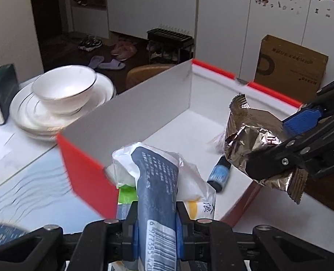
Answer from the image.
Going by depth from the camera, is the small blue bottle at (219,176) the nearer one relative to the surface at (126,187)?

No.

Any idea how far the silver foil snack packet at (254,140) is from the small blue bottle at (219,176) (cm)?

19.0 centimeters.

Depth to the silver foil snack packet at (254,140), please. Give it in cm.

19.3 centimeters.

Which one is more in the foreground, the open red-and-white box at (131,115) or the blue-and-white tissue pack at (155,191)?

The blue-and-white tissue pack.

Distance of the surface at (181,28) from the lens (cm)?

211.8 centimeters.

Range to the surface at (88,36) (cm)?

279.3 centimeters.

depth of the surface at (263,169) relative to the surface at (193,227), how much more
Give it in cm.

8.0 centimeters.

